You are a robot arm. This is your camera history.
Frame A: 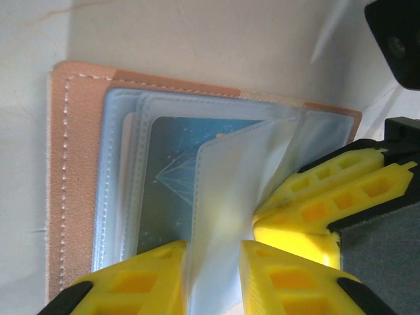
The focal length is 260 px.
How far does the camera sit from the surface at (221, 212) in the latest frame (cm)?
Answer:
10.5 cm.
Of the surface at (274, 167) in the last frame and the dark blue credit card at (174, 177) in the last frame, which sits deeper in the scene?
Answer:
The surface at (274, 167) in the last frame.
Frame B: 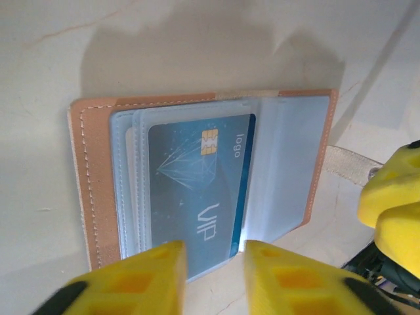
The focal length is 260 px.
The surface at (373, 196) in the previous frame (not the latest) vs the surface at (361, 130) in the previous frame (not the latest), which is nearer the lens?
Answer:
The surface at (373, 196) in the previous frame (not the latest).
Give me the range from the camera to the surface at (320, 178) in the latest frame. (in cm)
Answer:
20.6 cm.
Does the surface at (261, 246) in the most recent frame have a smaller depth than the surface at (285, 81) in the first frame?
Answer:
Yes.
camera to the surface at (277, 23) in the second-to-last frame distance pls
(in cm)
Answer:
9.5 cm.
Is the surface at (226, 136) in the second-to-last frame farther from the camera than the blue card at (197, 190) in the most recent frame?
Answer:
No.
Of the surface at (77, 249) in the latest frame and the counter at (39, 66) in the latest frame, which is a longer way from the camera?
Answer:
The surface at (77, 249) in the latest frame.
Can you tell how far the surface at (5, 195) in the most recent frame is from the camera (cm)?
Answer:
8.3 cm.
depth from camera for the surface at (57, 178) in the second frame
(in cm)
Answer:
9.1 cm.
